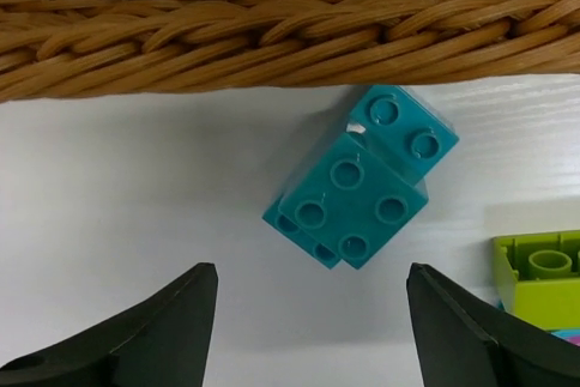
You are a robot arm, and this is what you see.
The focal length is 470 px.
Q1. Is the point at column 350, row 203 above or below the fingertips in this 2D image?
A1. above

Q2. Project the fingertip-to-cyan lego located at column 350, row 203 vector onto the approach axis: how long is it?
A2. 0.008 meters

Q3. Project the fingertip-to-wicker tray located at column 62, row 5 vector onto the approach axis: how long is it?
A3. 0.067 meters

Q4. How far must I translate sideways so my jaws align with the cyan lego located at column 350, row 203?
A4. 0.012 meters to the right

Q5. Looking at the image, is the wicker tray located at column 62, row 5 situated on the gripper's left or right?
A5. left

